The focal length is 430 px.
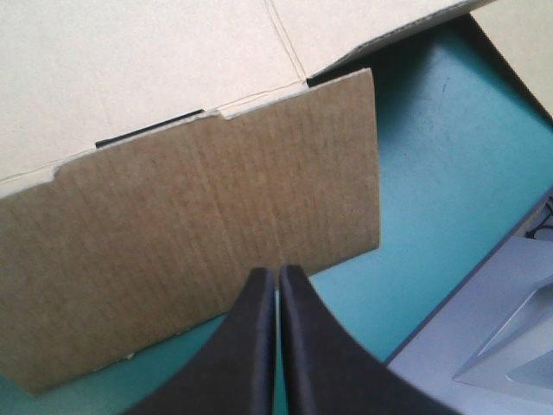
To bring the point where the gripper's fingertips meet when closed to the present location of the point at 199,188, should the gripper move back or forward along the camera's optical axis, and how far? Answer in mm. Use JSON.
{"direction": "forward", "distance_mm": 46}

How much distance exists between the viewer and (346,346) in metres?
0.077

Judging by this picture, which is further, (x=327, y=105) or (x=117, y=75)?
(x=117, y=75)

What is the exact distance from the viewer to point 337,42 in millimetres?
252

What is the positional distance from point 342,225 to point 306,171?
3.9 centimetres

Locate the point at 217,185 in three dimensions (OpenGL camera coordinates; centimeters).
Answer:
(-2.2, 0.0, -16.8)

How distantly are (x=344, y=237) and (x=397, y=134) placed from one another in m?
0.071

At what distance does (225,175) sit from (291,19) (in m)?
0.131

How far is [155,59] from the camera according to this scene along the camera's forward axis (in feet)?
0.785

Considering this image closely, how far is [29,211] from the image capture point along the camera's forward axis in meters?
0.150

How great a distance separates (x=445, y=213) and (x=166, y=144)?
0.502ft

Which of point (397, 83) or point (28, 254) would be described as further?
point (397, 83)

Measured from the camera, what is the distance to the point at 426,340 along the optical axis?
0.709 ft

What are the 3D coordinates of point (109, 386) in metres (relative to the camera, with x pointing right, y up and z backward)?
(-0.074, -0.091, -0.196)

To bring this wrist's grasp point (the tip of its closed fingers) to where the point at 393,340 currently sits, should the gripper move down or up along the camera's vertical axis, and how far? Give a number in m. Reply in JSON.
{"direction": "down", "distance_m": 0.044}

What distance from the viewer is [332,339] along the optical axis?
80 mm

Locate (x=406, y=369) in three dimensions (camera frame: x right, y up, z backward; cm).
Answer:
(6.6, -9.1, -21.3)

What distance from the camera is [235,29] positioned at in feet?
0.816

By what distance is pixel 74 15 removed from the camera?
241mm

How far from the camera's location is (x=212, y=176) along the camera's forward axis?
0.543 feet

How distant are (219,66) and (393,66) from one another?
3.94 inches

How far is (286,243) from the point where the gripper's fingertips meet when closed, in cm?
7.8

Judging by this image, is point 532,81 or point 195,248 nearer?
point 195,248

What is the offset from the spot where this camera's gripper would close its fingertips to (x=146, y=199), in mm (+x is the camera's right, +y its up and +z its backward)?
(-49, 27, -41)

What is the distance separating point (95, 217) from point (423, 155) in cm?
17.0
